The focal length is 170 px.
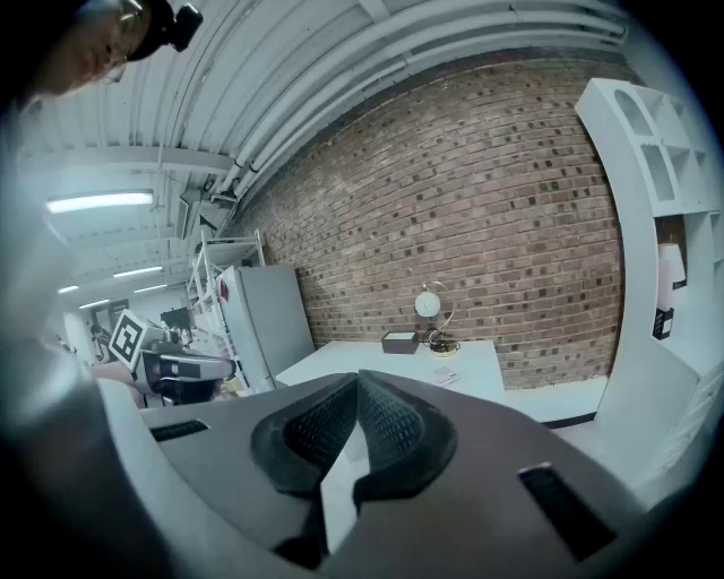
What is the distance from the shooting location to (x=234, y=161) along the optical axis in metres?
1.142

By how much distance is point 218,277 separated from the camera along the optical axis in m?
1.185

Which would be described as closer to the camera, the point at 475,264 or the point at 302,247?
the point at 475,264

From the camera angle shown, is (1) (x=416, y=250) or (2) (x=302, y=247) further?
(2) (x=302, y=247)

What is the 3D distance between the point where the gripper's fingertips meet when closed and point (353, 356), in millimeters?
1049

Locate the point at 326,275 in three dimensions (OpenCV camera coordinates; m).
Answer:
(-0.278, -0.091, 1.368)

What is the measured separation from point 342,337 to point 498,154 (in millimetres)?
1630

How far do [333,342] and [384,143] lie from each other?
155.1cm

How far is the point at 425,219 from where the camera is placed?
90.0 centimetres

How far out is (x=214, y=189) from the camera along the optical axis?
59.17 inches

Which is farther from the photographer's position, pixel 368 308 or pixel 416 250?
pixel 368 308

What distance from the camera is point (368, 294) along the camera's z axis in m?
1.194

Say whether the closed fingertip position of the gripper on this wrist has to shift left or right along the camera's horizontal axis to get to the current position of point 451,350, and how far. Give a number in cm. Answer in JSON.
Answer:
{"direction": "right", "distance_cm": 48.8}

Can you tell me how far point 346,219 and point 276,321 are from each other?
3.068 ft

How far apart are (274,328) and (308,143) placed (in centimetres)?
162.6

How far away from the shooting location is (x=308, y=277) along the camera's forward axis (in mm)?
1487

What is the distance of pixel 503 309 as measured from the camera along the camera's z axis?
2.484ft

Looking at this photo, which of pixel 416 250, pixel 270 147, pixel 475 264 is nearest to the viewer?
pixel 475 264

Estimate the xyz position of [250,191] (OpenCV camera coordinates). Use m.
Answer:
(-1.391, -1.203, 1.779)

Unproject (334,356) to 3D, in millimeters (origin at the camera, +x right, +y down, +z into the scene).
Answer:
(-183, 490, 1131)

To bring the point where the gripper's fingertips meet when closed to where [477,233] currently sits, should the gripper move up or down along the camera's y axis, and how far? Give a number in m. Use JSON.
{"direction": "up", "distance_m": 0.331}

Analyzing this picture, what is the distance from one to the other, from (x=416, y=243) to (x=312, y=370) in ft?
3.279

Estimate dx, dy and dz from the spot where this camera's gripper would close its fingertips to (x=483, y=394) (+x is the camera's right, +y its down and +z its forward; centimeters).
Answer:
(45.8, 34.2, 37.7)

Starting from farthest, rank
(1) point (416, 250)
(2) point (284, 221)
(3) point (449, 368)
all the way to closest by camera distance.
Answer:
1. (2) point (284, 221)
2. (1) point (416, 250)
3. (3) point (449, 368)

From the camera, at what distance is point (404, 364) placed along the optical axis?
846 millimetres

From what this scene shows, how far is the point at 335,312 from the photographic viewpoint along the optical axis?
1389 mm

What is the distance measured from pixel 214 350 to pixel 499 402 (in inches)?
110.92
